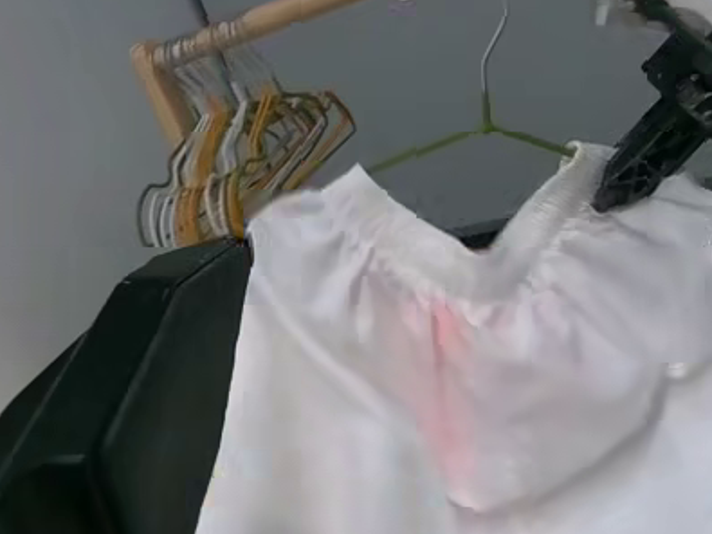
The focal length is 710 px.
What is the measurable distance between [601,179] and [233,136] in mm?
406

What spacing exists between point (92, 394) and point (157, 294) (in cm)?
1.4

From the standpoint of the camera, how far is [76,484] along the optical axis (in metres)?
0.064

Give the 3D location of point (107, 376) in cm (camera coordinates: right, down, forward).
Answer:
(-2.3, 1.0, 6.9)

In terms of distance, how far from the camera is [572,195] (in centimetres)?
37.7

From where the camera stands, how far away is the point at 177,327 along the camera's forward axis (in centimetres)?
7.6

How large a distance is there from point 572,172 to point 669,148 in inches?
2.06

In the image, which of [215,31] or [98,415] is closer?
[98,415]

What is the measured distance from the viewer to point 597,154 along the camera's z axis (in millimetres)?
381

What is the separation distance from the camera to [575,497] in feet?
1.033

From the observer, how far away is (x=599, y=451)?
0.320m

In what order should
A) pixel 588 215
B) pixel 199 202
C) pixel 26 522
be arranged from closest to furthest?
pixel 26 522 < pixel 588 215 < pixel 199 202

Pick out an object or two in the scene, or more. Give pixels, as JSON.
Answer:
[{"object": "wire hanger", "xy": [487, 127]}]

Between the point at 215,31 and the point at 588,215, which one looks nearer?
the point at 588,215

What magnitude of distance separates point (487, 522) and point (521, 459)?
32 millimetres

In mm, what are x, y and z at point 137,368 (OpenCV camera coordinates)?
(-20, 10, 69)

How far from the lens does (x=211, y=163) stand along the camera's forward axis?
680mm

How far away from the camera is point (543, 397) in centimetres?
33.0
